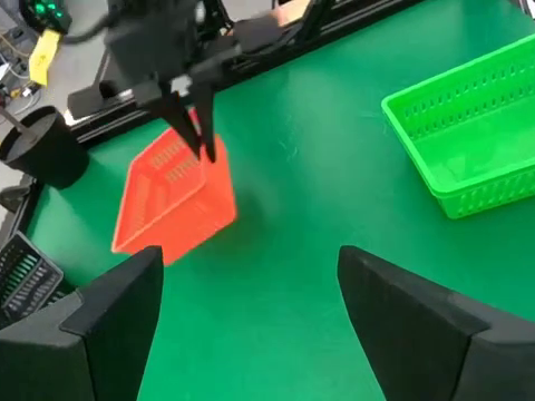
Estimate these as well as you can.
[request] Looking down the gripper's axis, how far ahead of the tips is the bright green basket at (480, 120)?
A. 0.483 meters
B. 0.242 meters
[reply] B
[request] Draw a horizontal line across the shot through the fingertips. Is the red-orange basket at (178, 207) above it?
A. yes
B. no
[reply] A
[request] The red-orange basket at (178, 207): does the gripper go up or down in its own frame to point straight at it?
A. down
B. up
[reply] A
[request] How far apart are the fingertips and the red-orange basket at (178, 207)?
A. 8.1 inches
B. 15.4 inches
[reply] A
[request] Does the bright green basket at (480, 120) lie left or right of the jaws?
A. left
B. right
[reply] B
